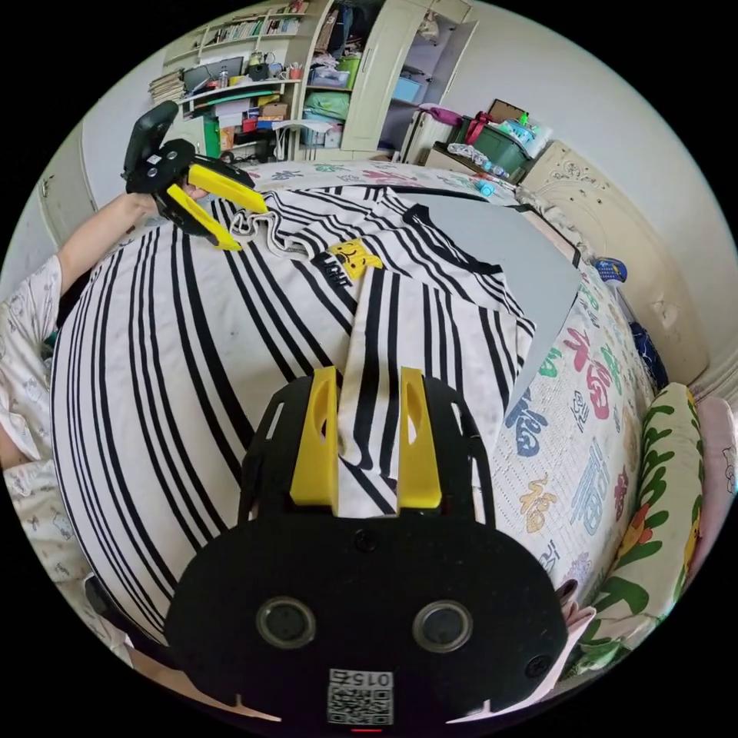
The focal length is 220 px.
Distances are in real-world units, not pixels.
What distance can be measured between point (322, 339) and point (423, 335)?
100 mm

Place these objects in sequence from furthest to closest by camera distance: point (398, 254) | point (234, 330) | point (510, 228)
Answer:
point (510, 228) > point (398, 254) > point (234, 330)

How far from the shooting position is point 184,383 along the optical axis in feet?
0.501

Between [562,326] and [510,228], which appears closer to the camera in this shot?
[562,326]

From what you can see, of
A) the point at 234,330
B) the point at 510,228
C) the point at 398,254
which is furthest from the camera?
the point at 510,228

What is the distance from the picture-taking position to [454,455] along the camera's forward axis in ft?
0.235

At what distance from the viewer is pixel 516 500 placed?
180 mm

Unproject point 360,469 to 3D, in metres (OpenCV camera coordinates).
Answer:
(-0.007, 0.071, 0.157)

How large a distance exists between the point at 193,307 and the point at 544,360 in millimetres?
464

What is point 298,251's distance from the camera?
0.237 m

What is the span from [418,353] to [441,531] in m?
0.174

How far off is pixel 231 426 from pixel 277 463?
0.112 m

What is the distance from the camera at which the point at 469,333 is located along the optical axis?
0.769 feet

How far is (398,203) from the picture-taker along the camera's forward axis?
331 mm

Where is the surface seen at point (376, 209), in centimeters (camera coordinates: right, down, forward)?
(1.1, -28.6, 31.0)

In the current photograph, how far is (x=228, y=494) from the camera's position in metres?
0.129

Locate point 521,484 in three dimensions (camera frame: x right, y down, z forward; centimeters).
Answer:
(16.7, 12.0, 18.8)

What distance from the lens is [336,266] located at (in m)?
0.230

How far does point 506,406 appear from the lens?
0.204m

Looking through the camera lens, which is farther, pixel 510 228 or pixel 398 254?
pixel 510 228

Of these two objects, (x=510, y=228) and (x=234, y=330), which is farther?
(x=510, y=228)

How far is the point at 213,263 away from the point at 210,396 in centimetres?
17.5

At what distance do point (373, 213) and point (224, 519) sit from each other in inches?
17.08
